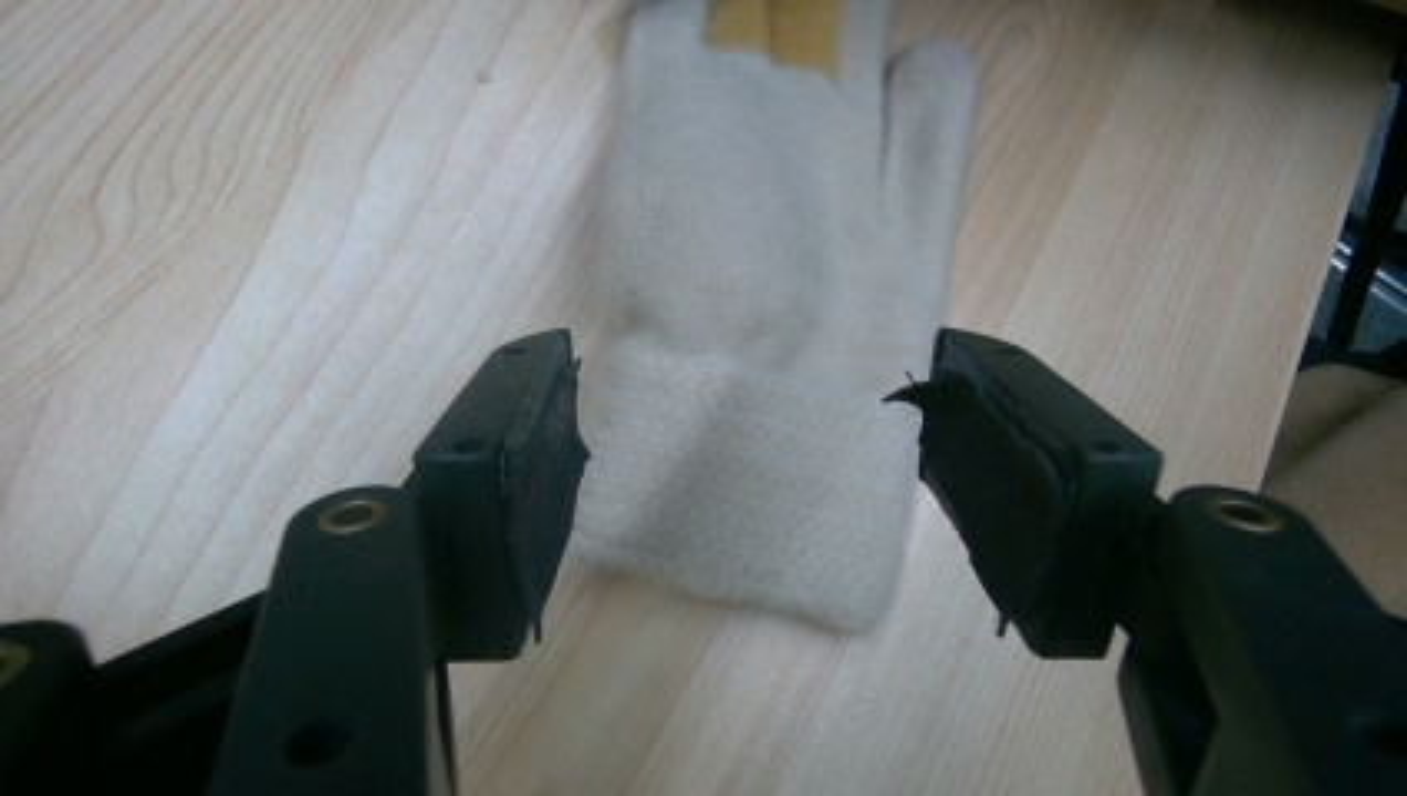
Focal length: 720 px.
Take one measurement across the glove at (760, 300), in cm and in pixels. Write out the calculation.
True size ≈ 8.6 cm
Edges: (599, 279), (938, 325)
Size in the image = √((938 - 599)² + (325 - 279)²) = 342 px
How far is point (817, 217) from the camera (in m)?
0.168
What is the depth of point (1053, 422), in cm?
8.1
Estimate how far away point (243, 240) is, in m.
0.168
